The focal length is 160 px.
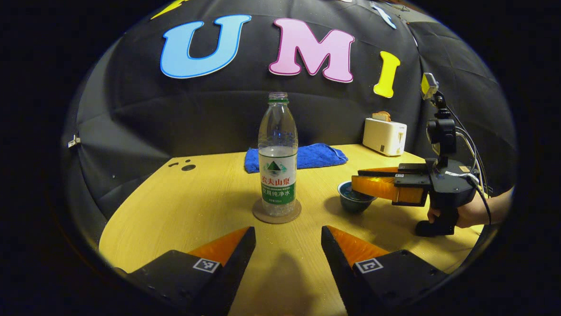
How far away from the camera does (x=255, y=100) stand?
0.491 metres

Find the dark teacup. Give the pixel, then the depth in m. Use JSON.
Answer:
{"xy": [355, 198], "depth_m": 0.252}

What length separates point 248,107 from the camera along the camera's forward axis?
49.9 cm

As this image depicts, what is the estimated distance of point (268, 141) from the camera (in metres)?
0.216

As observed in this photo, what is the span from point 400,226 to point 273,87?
0.568 metres

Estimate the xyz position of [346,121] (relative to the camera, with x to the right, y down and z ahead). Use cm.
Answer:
(29.3, -18.4, 62.5)

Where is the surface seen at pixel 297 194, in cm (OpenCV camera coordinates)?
(3.9, 9.4, 33.8)

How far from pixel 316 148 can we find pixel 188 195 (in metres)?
0.471

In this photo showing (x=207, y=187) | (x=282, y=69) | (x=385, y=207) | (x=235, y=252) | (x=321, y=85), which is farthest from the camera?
(x=321, y=85)

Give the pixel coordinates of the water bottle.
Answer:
(277, 166)

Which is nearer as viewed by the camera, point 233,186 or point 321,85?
point 233,186

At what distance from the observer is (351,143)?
2.287ft

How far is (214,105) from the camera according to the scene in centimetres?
46.3

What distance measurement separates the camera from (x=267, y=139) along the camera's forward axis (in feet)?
0.709

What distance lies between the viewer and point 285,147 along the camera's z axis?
218 millimetres

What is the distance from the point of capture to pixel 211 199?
0.314 meters

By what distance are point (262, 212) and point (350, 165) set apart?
1.147ft

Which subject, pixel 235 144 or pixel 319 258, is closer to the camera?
pixel 319 258

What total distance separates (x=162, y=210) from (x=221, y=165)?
0.880 ft

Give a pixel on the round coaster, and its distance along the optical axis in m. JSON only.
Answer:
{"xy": [276, 219], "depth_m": 0.259}
